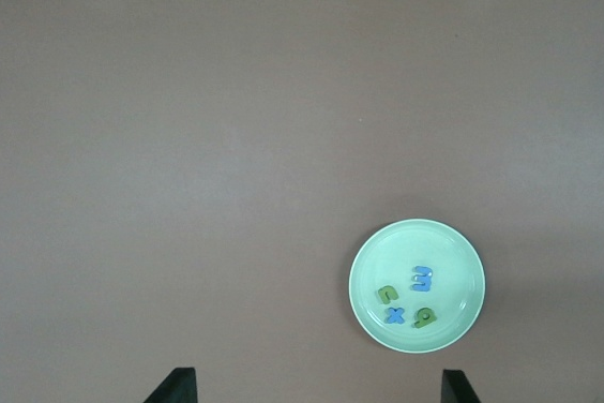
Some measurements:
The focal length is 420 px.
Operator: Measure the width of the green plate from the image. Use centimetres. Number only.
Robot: 19.9
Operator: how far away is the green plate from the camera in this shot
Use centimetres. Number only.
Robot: 63.1
